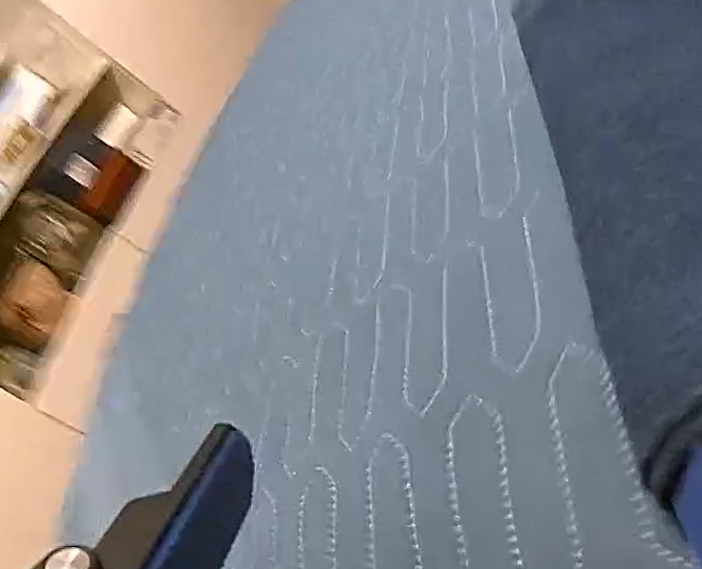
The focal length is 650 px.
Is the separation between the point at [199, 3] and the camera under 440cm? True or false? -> true
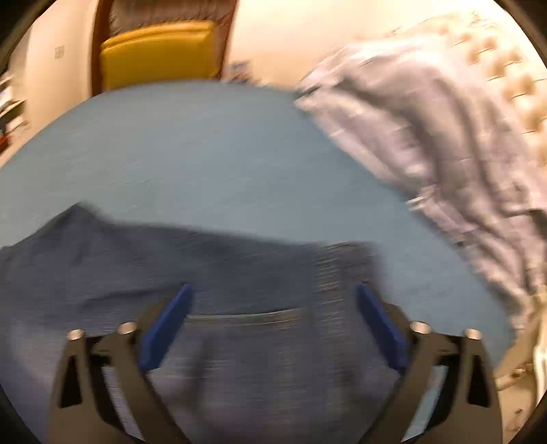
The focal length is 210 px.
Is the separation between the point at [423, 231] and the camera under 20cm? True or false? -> false
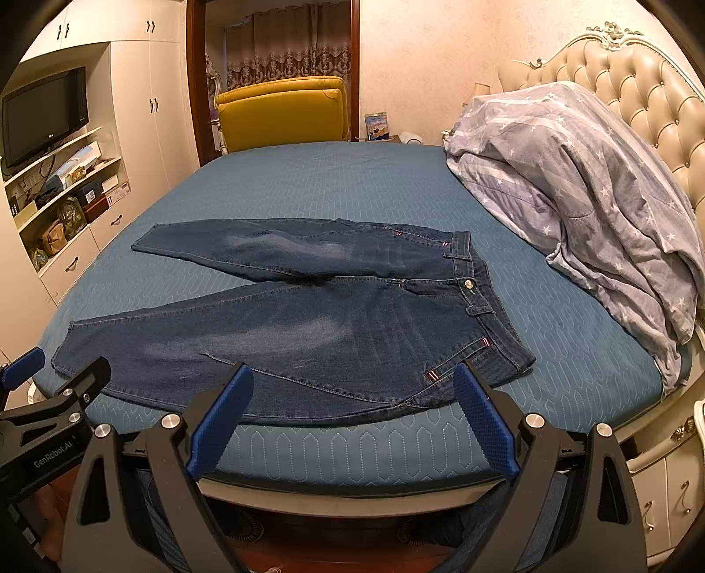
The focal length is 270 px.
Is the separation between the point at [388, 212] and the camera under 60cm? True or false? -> false
